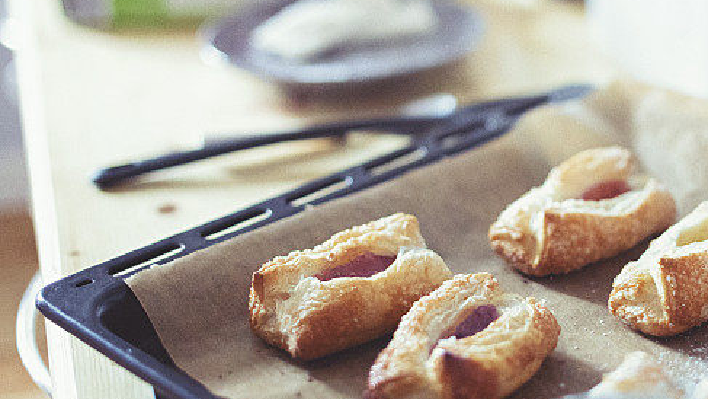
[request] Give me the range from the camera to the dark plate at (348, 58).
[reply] roughly 122.1 cm
